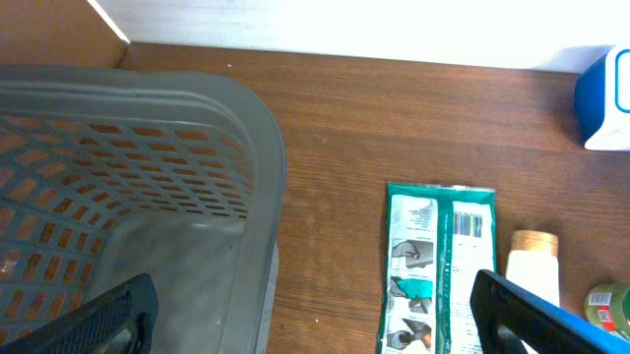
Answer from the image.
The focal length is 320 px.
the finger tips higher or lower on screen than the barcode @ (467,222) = lower
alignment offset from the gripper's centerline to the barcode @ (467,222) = right: 198 millimetres, then down: 164 millimetres
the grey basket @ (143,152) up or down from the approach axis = down
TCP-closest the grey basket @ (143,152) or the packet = the grey basket
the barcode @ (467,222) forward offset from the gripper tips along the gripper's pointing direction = 278 millimetres
